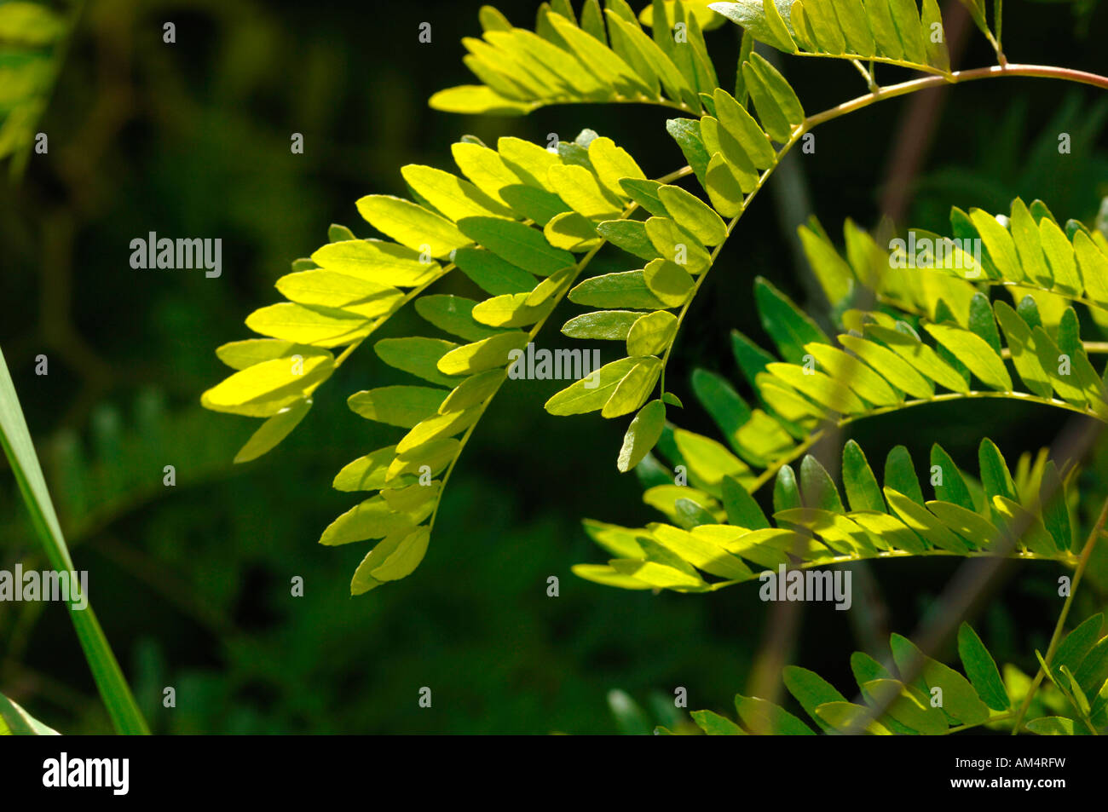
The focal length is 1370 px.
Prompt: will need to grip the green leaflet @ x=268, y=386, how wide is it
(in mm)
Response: 10 mm

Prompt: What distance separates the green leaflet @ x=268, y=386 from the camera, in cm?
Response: 25.3 cm

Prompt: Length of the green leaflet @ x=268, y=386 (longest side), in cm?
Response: 2.5 cm

